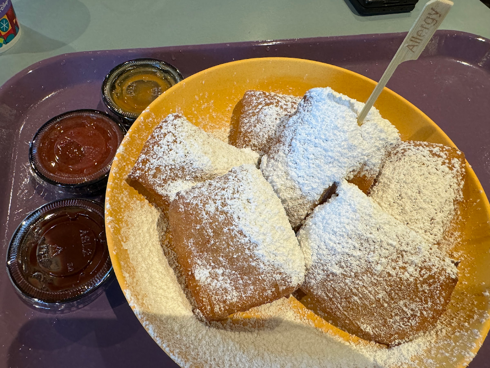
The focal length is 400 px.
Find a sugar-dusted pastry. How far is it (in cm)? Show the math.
Pixel: (372, 270)
Endpoints: (310, 214), (434, 324)
Apparent size = √((434 - 310)² + (324 - 214)²) = 166 px
Actual size ≈ 8.2 cm
Depth = focal length × actual size / apparent size = 400 × 8.2 / 166 = 19.8 cm
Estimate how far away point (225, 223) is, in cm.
19.8
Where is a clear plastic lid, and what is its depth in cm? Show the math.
Pixel: (59, 254)
Endpoints: (34, 306), (88, 200)
Apparent size = √((88 - 34)² + (306 - 200)²) = 119 px
Actual size ≈ 6.8 cm
Depth = focal length × actual size / apparent size = 400 × 6.8 / 119 = 22.9 cm
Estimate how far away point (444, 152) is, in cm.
22.5
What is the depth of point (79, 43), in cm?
33.8
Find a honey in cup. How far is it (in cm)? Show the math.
Pixel: (137, 86)
Endpoints: (105, 104), (172, 65)
Apparent size = √((172 - 105)² + (104 - 65)²) = 78 px
Actual size ≈ 5.4 cm
Depth = focal length × actual size / apparent size = 400 × 5.4 / 78 = 27.7 cm
